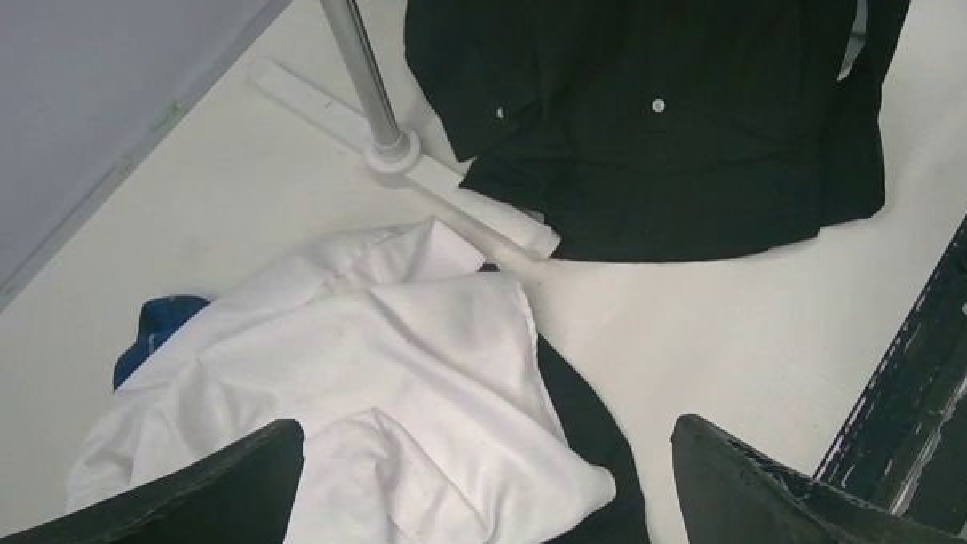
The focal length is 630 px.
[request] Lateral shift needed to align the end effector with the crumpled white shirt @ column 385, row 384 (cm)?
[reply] Left 9.5 cm.
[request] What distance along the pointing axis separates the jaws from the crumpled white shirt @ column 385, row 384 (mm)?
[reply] 210 mm.
